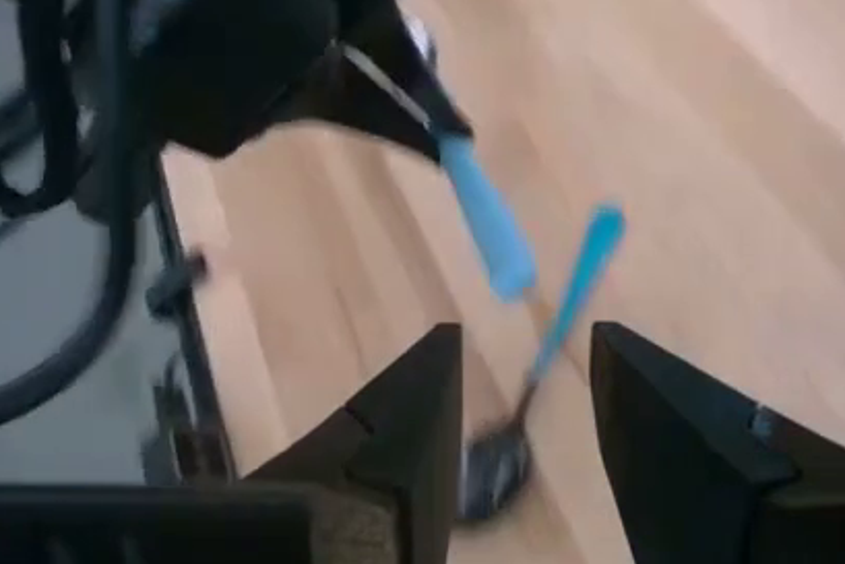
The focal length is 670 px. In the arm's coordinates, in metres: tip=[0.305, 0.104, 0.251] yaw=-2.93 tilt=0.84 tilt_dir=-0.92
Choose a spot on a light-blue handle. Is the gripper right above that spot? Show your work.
Light-blue handle: at (501, 240)
Where the gripper would land: (712, 453)
Error right in the picture ≈ -0.036 m
Error up in the picture ≈ 0.053 m
Picture right, in the arm's axes = (cos(yaw), sin(yaw)) = (cos(-2.93), sin(-2.93)) = (-0.978, -0.210)
Picture up, in the arm's axes = (-sin(yaw), cos(yaw)) = (0.210, -0.978)
Move = error right * picture right + error up * picture up = -0.036 * (-0.978, -0.210) + 0.053 * (0.210, -0.978) = (0.046, -0.044) m
Target = tip + move = (0.305, 0.104) + (0.046, -0.044) = (0.351, 0.060) m
Distance to move = sqrt(0.046^2 + (-0.044)^2) = 0.064 m
Lined up (within 0.02 m)? 0.064 >= 0.02, so no
